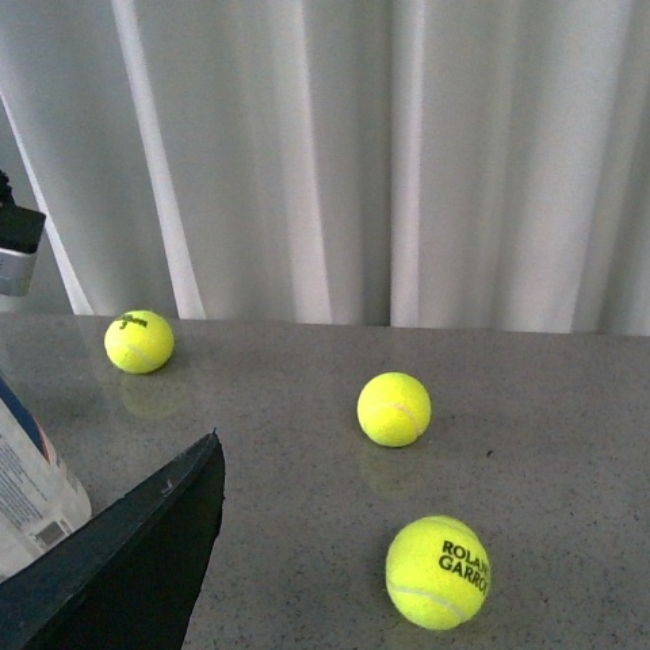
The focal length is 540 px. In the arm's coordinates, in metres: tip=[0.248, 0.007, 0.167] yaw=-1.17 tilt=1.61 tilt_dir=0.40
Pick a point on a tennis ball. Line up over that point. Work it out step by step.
Tennis ball: pixel (439, 572)
Going straight down, the gripper lands: below the image
Gap right in the image: about 0.013 m
Gap up in the image: about 0.143 m
Image right, in the arm's axes = (cos(yaw), sin(yaw)) = (cos(-1.17), sin(-1.17)) = (0.390, -0.921)
Image up, in the arm's axes = (-sin(yaw), cos(yaw)) = (0.921, 0.390)
Move = gap right * image right + gap up * image up = 0.013 * (0.390, -0.921) + 0.143 * (0.921, 0.390) = (0.137, 0.044) m
Goal = tip + move = (0.248, 0.007) + (0.137, 0.044) = (0.385, 0.051) m
Distance to move = sqrt(0.137^2 + 0.044^2) = 0.144 m
Lined up before moving (within 0.02 m)? 0.144 >= 0.02, so no
